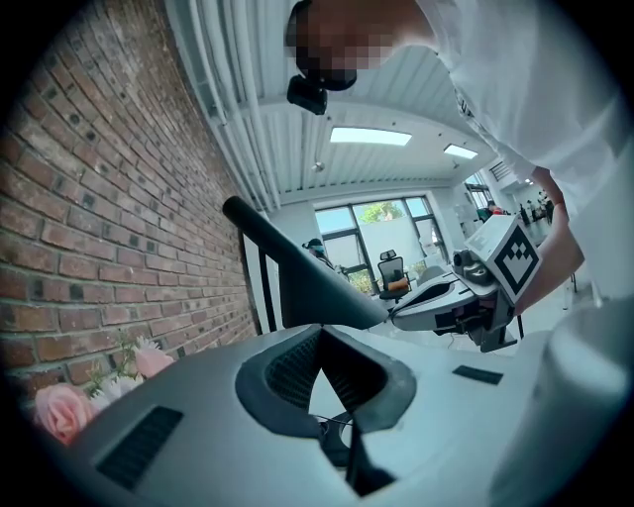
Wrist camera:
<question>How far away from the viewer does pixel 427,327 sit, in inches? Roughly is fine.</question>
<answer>~6 inches</answer>
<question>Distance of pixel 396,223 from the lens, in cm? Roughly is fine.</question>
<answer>~354 centimeters</answer>
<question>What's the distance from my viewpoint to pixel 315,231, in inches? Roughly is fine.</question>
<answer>~118 inches</answer>
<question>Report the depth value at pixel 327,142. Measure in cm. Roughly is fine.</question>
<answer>~196 centimeters</answer>
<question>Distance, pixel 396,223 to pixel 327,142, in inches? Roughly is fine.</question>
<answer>~103 inches</answer>
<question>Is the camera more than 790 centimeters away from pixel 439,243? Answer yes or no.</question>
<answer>No</answer>
